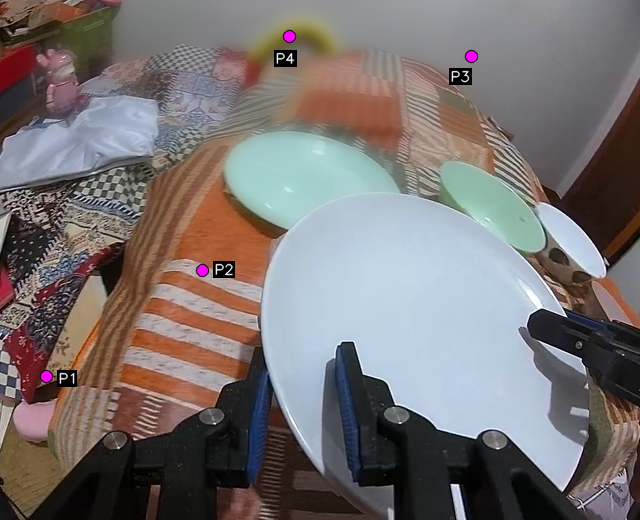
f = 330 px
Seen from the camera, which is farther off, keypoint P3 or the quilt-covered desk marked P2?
keypoint P3
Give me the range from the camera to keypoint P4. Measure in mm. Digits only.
1280
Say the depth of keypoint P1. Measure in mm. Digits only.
265
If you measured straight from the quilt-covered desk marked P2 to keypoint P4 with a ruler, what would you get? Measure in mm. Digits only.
1512
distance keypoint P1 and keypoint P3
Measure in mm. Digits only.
2006
